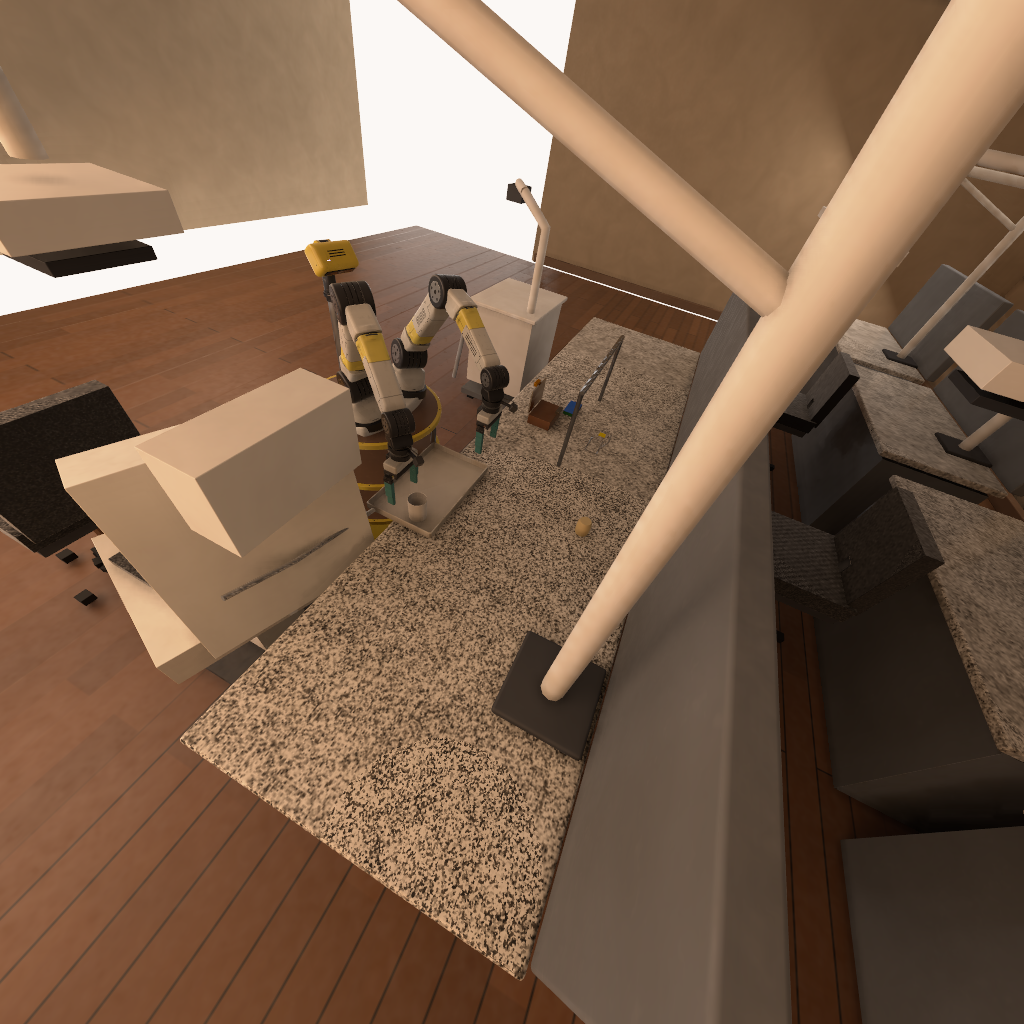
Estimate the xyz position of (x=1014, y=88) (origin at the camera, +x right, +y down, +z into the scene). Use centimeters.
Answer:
(29.9, -25.2, 23.1)

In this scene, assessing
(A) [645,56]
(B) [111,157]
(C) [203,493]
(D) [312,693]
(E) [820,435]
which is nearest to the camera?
(C) [203,493]

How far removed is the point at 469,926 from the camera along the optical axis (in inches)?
30.18

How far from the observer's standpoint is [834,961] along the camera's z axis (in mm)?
1384

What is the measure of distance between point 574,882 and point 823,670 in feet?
7.11

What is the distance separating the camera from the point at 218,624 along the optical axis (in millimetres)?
1108

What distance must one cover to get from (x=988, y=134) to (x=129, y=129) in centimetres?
734.1

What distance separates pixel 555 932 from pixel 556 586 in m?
0.82

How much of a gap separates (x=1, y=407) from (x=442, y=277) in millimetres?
3363

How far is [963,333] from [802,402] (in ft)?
7.84

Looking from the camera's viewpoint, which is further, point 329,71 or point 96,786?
point 329,71

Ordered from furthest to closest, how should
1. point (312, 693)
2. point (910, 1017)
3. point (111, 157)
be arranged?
1. point (111, 157)
2. point (910, 1017)
3. point (312, 693)

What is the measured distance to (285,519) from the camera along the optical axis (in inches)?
33.58

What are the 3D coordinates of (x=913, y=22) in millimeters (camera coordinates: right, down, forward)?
(4058, -4947, 3915)

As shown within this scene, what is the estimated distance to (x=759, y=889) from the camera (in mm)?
367

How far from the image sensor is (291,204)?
6.25m

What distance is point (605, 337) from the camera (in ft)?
9.56

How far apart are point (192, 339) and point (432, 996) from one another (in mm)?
4550

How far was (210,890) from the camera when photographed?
126.4cm

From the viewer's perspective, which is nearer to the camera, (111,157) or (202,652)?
(202,652)

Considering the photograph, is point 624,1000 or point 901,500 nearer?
point 624,1000

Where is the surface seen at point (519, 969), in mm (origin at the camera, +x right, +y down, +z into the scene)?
(14, 873, 739)

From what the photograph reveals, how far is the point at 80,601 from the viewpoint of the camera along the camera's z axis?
5.722ft
